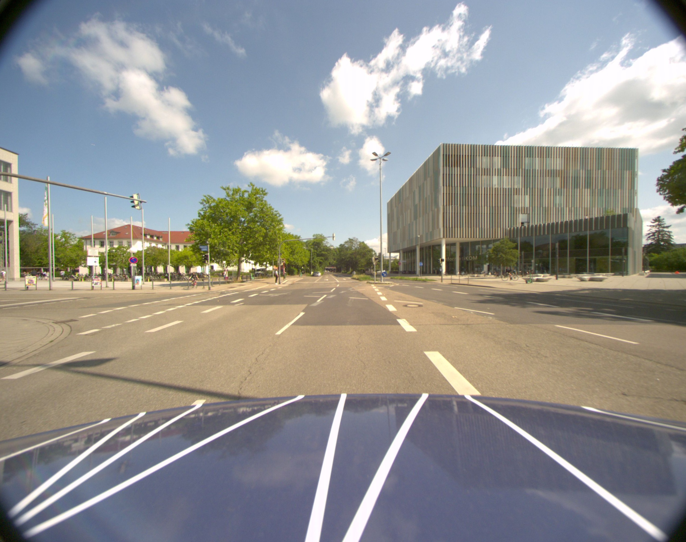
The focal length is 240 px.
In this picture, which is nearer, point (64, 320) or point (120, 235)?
point (64, 320)

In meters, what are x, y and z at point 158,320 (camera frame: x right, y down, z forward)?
(-6.72, 1.70, 8.69)

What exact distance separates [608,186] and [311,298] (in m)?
74.6

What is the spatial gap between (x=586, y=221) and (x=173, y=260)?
242 feet

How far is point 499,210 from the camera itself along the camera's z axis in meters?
51.5

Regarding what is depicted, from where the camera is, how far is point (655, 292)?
1466 cm

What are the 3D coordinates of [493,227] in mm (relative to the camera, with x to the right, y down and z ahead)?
(31970, -9968, 51579)

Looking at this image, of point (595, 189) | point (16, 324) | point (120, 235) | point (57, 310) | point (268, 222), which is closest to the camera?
point (16, 324)

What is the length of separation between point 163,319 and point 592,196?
7787 cm

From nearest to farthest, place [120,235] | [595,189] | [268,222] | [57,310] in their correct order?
[57,310]
[268,222]
[595,189]
[120,235]

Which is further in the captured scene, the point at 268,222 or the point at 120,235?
the point at 120,235

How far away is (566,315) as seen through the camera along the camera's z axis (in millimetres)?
8128

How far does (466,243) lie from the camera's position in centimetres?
6516

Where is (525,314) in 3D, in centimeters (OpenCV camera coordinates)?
(636, 143, 847)

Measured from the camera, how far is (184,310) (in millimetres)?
10554

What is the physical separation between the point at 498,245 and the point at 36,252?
108 meters

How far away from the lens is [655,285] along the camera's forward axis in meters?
18.0

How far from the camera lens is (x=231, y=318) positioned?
871cm

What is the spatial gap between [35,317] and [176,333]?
841 centimetres

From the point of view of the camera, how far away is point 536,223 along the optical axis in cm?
4789

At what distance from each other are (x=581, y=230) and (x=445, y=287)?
39903 mm

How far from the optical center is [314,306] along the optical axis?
11.0 m
